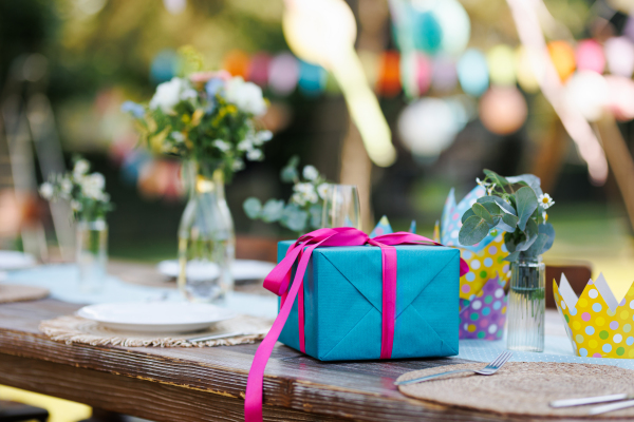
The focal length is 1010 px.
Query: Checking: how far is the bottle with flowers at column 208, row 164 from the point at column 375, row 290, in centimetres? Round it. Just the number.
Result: 66
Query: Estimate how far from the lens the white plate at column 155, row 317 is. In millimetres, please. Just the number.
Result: 1707
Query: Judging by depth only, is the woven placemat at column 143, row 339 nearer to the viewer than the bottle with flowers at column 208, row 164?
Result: yes
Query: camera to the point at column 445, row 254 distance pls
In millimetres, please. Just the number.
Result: 1513
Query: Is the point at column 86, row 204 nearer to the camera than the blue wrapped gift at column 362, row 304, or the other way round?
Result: blue wrapped gift at column 362, row 304
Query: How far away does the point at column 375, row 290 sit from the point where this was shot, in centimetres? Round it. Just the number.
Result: 148
